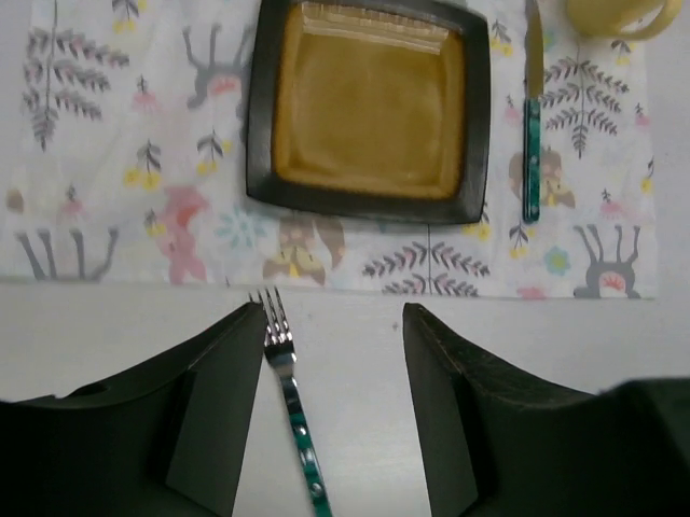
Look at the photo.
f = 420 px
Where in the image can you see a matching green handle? [289, 399]
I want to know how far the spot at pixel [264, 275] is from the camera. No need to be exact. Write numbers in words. Three hundred thirty-one millimetres
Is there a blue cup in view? No
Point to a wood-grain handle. No wood-grain handle in view
